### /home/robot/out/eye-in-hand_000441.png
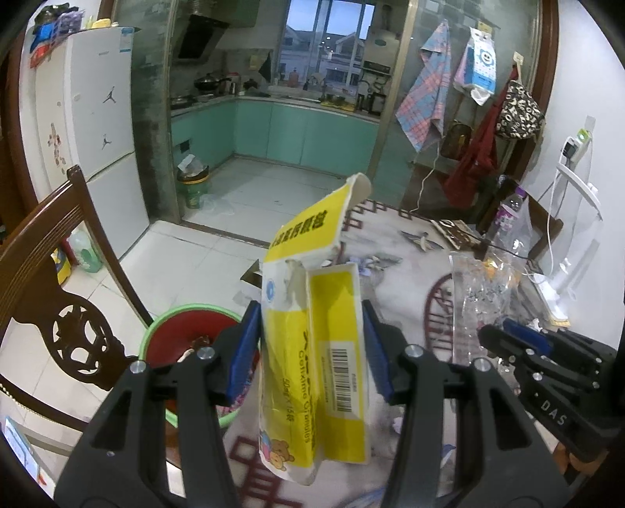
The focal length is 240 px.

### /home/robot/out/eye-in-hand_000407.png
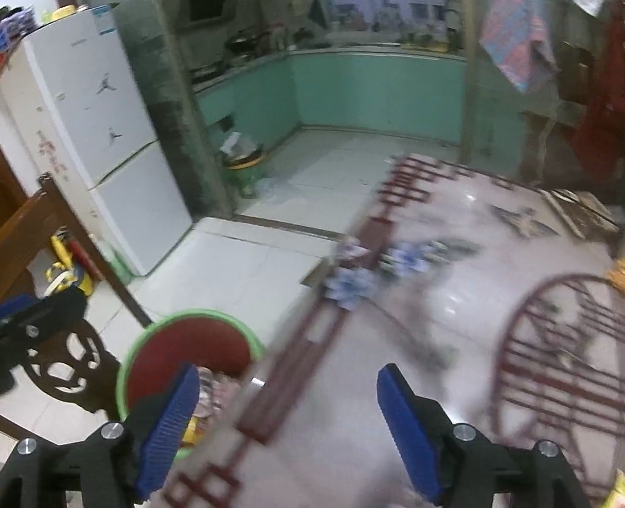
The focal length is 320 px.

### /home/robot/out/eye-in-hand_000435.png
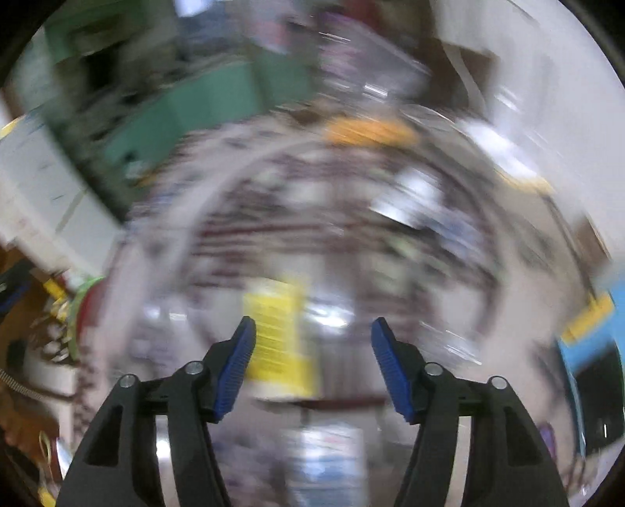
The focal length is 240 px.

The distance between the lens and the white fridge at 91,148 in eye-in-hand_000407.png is 4 ft.
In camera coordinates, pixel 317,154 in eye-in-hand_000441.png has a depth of 8 ft.
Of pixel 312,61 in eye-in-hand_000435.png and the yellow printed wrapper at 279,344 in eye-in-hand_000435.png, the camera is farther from pixel 312,61 in eye-in-hand_000435.png.
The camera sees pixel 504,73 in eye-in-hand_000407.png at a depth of 2 ft.
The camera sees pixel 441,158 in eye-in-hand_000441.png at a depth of 3 ft.
